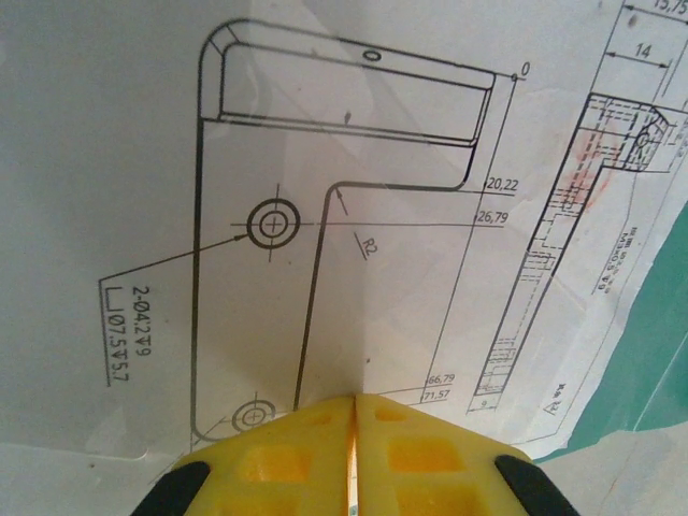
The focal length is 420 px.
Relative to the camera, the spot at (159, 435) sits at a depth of 3.0 inches.
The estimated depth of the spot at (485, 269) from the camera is 3.4 inches.
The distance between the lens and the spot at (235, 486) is 2.3 inches.
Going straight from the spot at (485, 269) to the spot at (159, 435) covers 2.8 inches.
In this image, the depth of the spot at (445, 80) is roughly 2.5 inches.
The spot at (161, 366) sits 2.8 inches from the camera.
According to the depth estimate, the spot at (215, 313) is 2.7 inches from the camera.
